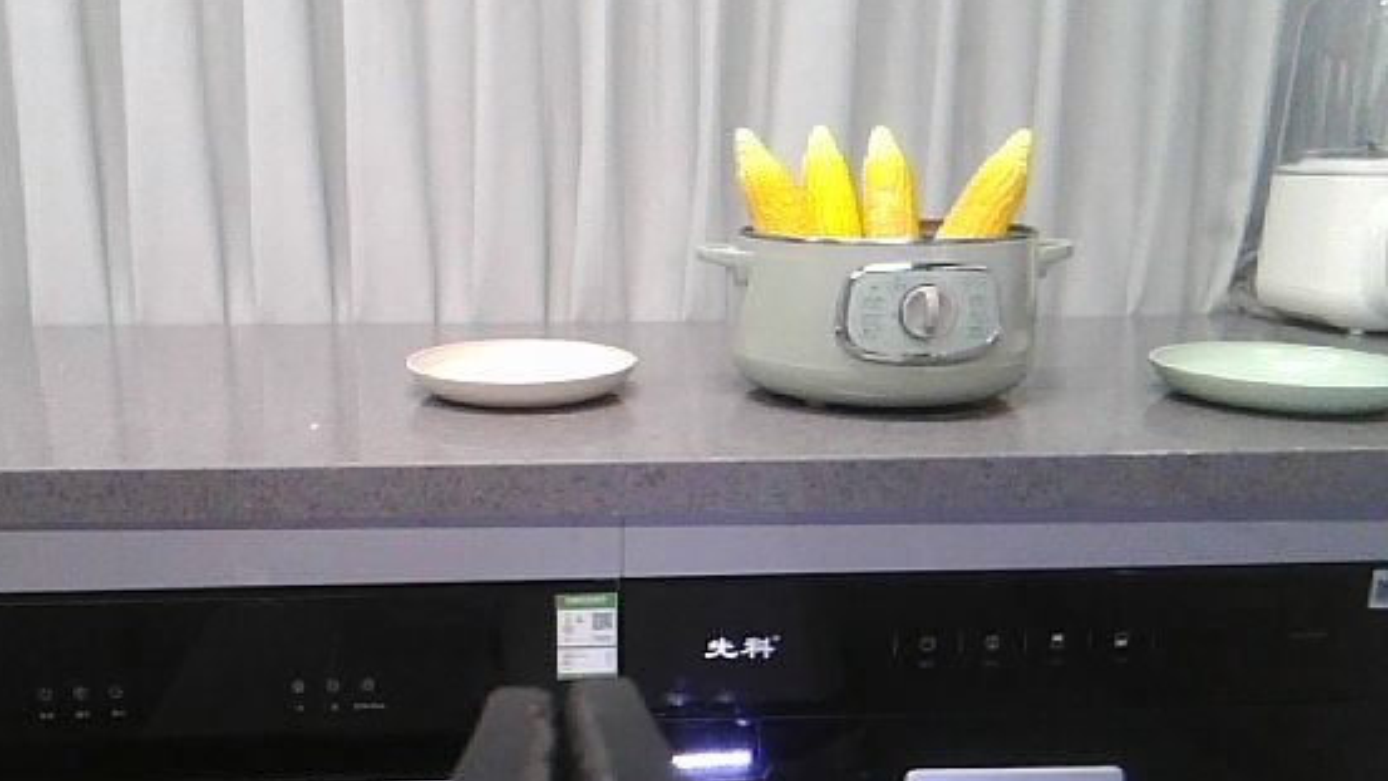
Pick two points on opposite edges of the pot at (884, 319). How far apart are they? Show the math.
True span ~ 12.2 cm
Opposite edges: (884, 239), (884, 405)
Span in the image = 405 - 239 = 166 px
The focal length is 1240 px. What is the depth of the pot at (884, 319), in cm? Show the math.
Distance from the camera = focal length * true span / span in the image = 1240 * 12.2 / 166 = 91.1 cm
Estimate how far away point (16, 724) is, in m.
0.869
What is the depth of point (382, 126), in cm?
136.5
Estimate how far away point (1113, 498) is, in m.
0.843
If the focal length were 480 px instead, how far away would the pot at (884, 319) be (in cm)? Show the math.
Distance from the camera = focal length * true span / span in the image = 480 * 12.2 / 166 = 35.3 cm
